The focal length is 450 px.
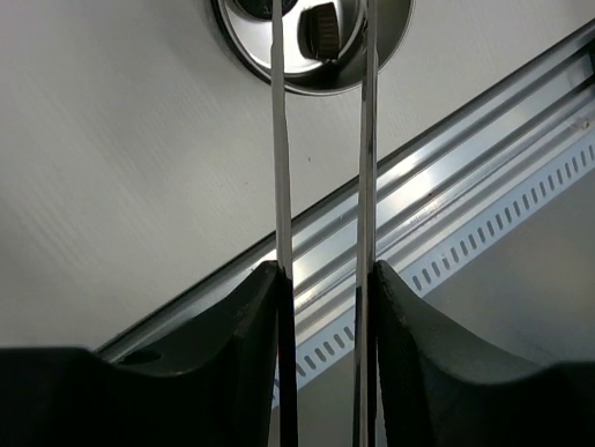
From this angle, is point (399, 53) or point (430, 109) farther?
point (430, 109)

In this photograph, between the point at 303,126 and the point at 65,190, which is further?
the point at 303,126

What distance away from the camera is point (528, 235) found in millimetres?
437

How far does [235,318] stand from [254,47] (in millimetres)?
241

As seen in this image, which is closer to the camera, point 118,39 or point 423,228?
point 118,39

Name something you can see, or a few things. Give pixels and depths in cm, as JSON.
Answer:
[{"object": "metal rail", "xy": [489, 165], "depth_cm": 39.6}]

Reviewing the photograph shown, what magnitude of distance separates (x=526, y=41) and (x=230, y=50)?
0.251m

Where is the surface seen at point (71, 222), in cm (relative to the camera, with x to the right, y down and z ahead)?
(-15.0, -0.1, 30.6)

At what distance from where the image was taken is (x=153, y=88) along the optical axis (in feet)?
0.964

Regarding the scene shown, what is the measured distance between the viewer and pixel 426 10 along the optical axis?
0.332m

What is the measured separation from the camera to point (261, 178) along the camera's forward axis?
1.102 ft

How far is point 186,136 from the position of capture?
31.0 centimetres

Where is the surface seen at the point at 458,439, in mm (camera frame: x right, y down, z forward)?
(20, 28, 57)

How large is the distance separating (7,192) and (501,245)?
40.8 centimetres

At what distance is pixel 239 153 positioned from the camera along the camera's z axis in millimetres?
324

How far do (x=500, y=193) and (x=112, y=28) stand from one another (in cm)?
34.3

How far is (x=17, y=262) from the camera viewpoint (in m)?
0.304

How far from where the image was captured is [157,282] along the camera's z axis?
0.337 m
